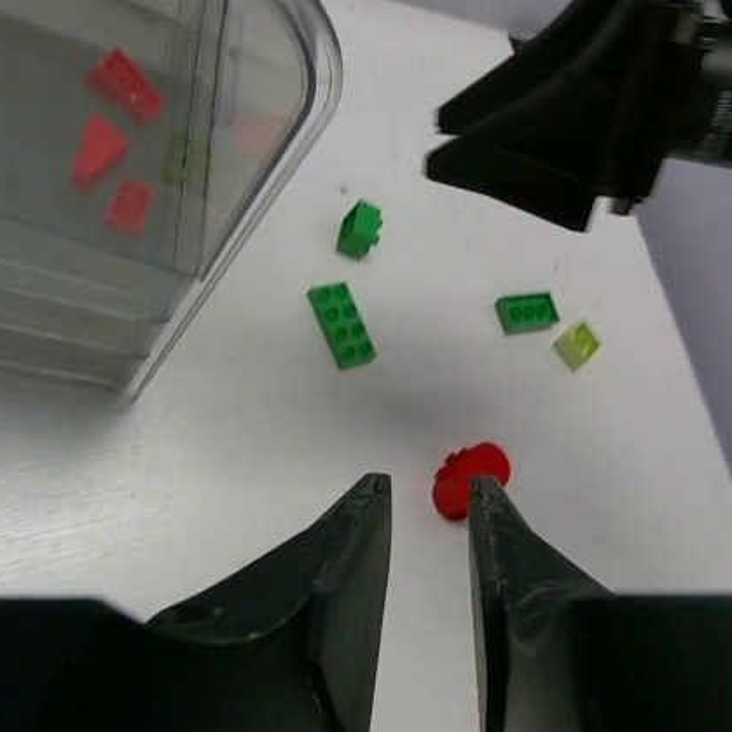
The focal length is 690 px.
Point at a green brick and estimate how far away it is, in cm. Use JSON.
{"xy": [332, 301], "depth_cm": 51.7}
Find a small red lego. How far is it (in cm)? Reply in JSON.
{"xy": [119, 81], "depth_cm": 40.2}
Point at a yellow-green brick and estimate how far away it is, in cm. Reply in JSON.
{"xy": [577, 345], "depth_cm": 64.5}
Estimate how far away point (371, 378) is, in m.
0.53
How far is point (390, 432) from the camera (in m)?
0.52
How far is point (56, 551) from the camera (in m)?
0.38
